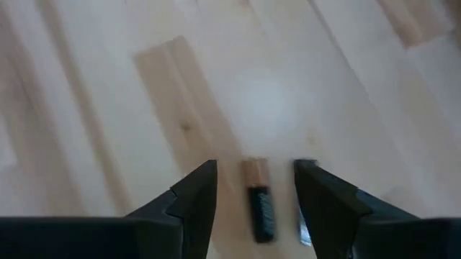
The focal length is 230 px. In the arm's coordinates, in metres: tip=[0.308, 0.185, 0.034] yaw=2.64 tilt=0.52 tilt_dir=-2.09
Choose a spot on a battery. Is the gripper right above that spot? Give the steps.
Battery: at (259, 205)
Going straight down, the gripper lands at: (250, 169)
Gap right in the image ≈ 0.004 m
Gap up in the image ≈ -0.020 m
Image right, in the arm's axes = (cos(yaw), sin(yaw)) = (cos(2.64), sin(2.64)) = (-0.877, 0.481)
Image up, in the arm's axes = (-sin(yaw), cos(yaw)) = (-0.481, -0.877)
Move = gap right × image right + gap up × image up = 0.004 × (-0.877, 0.481) + (-0.020) × (-0.481, -0.877) = (0.006, 0.019) m
Goal = tip + move = (0.308, 0.185) + (0.006, 0.019) = (0.314, 0.204) m
Length of the move = √(0.006² + 0.019²) = 0.01992 m
Lined up (within 0.02 m)? 0.01992 < 0.02, so yes
